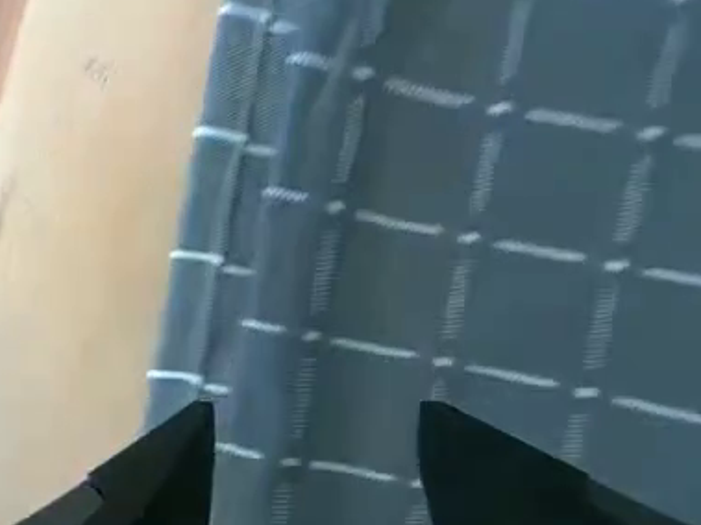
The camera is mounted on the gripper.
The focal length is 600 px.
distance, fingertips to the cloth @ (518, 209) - 8.1 cm
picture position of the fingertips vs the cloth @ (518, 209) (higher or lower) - lower
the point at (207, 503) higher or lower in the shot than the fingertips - lower
